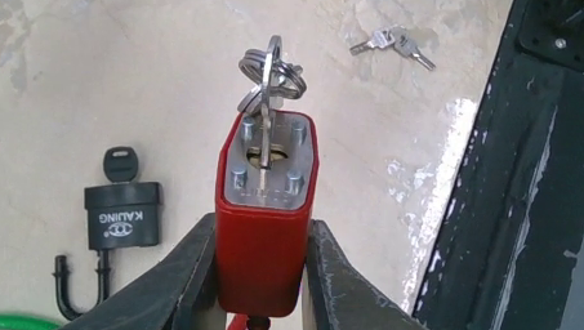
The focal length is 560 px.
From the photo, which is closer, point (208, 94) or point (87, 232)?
point (87, 232)

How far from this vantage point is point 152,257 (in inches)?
17.20

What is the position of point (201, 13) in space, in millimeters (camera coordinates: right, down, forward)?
(-80, -133, 481)

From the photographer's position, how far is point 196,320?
9.7 cm

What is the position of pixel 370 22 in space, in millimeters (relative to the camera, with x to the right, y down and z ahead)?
(70, -128, 491)

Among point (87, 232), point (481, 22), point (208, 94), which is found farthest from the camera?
point (481, 22)

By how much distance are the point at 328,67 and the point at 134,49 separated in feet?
0.547

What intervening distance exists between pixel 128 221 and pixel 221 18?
192mm

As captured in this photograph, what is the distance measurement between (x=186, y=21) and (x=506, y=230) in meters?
0.323

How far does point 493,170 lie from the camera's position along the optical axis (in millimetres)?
466

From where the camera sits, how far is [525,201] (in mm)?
461

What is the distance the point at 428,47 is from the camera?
1.607 ft

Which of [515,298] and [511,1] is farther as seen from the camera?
[511,1]

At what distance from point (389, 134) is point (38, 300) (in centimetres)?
30.8

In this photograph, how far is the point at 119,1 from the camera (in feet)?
1.568

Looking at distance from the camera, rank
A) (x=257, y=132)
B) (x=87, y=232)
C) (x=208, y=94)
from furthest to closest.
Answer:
(x=208, y=94), (x=87, y=232), (x=257, y=132)

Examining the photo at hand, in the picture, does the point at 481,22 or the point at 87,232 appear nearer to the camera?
the point at 87,232

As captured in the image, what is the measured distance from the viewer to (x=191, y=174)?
1.482ft

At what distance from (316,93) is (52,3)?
24.2 cm

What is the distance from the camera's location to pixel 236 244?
0.104m

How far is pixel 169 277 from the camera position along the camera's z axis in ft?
0.323

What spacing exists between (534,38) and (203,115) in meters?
0.301

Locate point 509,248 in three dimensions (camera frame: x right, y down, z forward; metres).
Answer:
(0.177, 0.067, 0.453)
